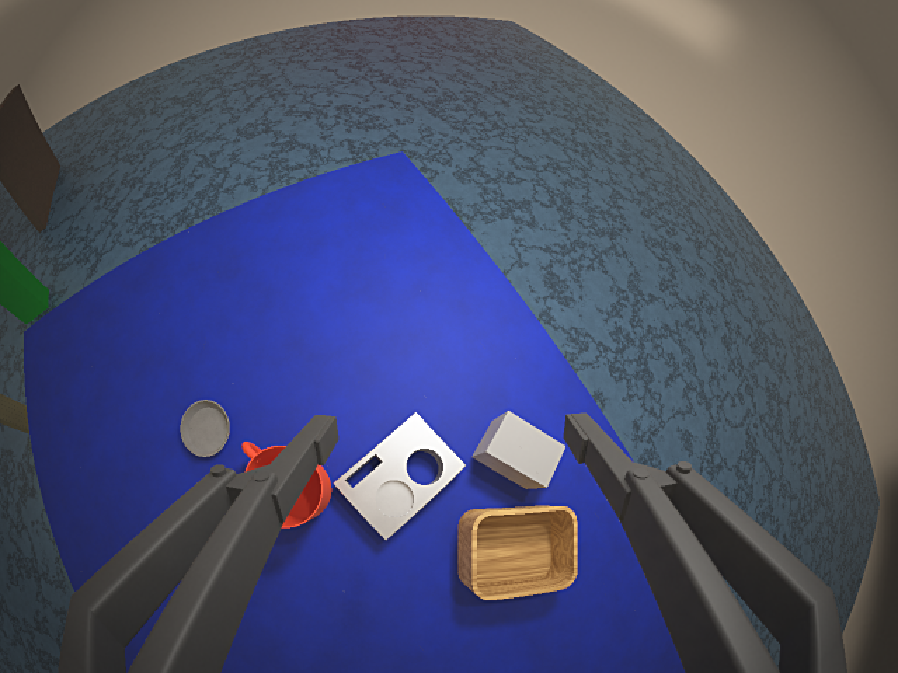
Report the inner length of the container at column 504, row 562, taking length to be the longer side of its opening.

Approximately 12.5 cm

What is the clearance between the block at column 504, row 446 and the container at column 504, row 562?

Approximately 2.5 cm

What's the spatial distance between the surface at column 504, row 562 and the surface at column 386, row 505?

Approximately 17.7 cm

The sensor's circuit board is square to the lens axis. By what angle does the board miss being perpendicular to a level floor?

Approximately 63 deg

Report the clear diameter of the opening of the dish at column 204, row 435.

Approximately 7.3 cm

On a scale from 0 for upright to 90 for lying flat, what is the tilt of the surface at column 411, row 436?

Approximately 90 deg

